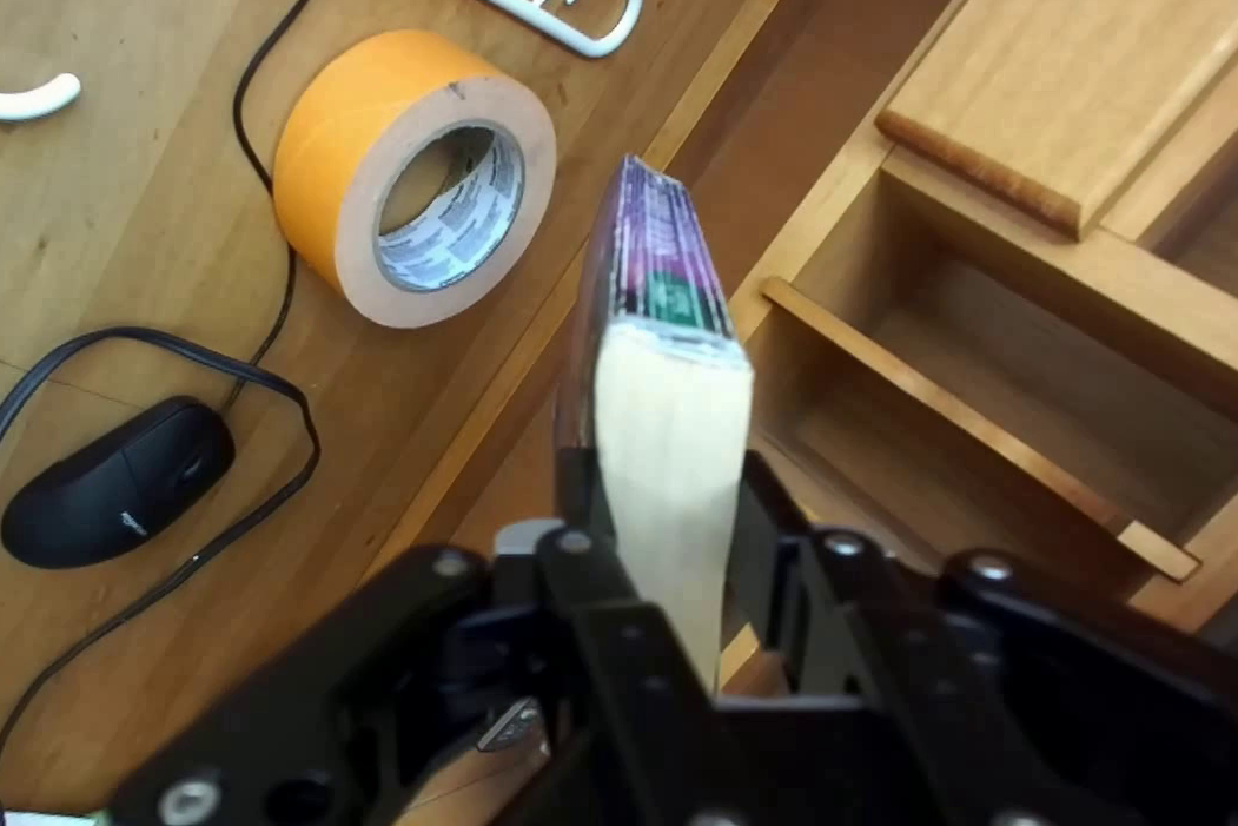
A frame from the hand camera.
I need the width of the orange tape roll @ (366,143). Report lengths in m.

0.124

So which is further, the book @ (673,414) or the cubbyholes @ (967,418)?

cubbyholes

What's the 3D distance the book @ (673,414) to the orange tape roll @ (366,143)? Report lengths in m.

0.203

